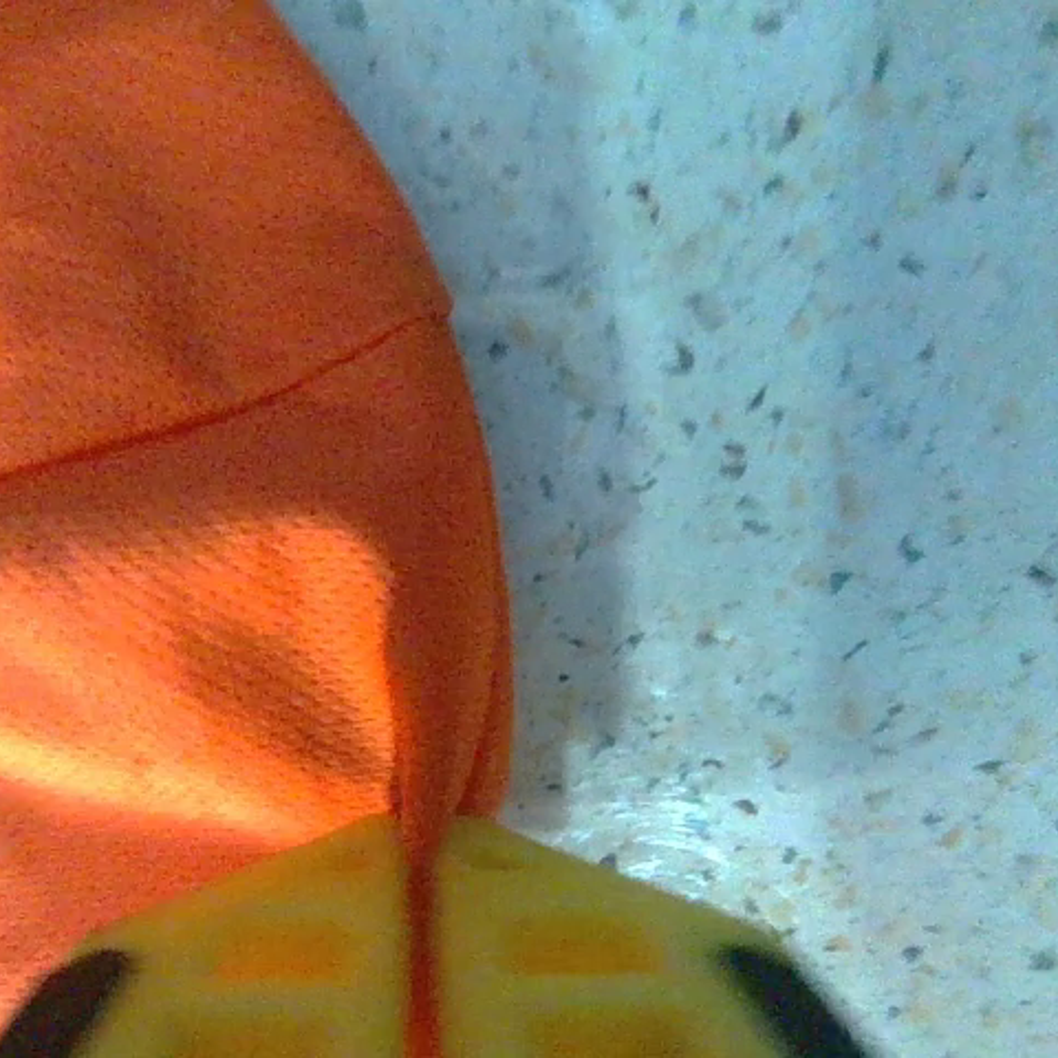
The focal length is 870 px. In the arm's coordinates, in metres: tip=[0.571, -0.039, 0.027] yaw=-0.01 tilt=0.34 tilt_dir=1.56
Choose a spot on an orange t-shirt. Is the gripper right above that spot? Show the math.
Orange t-shirt: at (102, 594)
Going straight down, the gripper lands at: (419, 828)
Error right in the picture ≈ -0.033 m
Error up in the picture ≈ 0.029 m
Picture right, in the arm's axes = (cos(yaw), sin(yaw)) = (cos(-0.01), sin(-0.01)) = (1.000, -0.010)
Picture up, in the arm's axes = (-sin(yaw), cos(yaw)) = (0.010, 1.000)
Move = error right × picture right + error up × picture up = -0.033 × (1.000, -0.010) + 0.029 × (0.010, 1.000) = (-0.033, 0.029) m
New position = tip + move = (0.571, -0.039) + (-0.033, 0.029) = (0.538, -0.010) m
Distance to move = √((-0.033)² + 0.029²) = 0.044 m
Lined up (within 0.02 m)? 0.044 ≥ 0.02, so no
